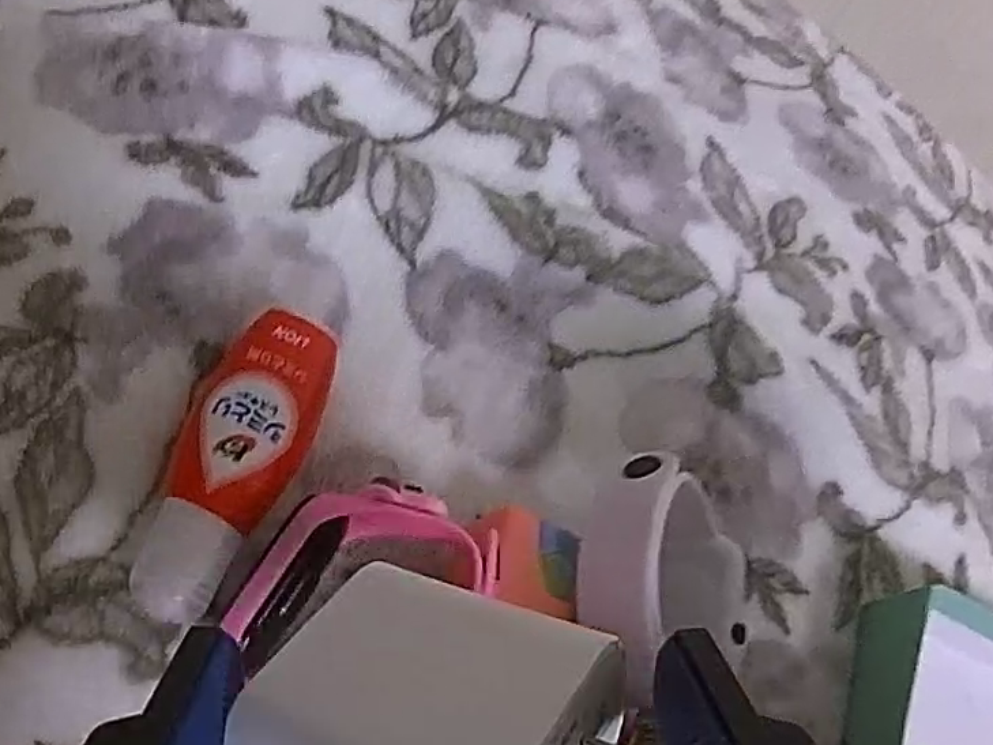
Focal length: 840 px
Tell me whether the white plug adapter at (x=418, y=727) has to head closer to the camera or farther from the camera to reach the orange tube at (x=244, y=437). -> Farther
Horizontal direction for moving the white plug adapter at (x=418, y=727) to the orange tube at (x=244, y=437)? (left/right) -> Left
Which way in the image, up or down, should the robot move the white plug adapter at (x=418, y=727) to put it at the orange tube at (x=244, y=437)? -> Up
